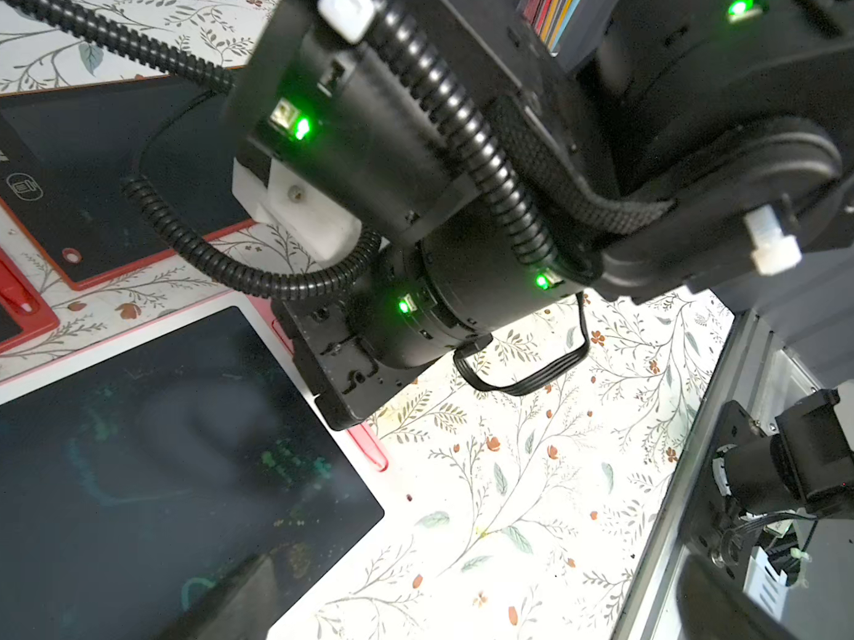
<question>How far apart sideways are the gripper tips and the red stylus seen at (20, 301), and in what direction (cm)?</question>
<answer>24.7 cm to the left</answer>
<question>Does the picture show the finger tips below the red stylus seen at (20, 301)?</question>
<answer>yes</answer>
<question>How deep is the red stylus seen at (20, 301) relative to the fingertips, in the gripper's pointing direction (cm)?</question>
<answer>14.8 cm</answer>
